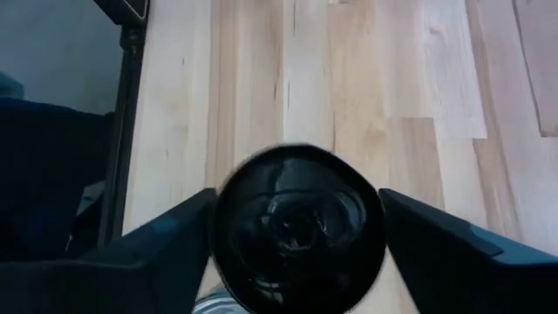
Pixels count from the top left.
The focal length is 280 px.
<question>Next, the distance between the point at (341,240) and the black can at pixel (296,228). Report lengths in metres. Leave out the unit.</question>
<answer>0.014</answer>
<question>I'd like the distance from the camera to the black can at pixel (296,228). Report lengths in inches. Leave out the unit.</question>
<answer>3.5</answer>
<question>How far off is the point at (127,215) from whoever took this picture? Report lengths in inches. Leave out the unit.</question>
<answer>9.8</answer>
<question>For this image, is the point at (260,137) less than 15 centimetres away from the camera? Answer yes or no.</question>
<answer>No</answer>
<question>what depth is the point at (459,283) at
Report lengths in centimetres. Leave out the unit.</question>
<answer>6.7</answer>
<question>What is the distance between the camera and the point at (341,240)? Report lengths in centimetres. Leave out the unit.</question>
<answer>8.9</answer>
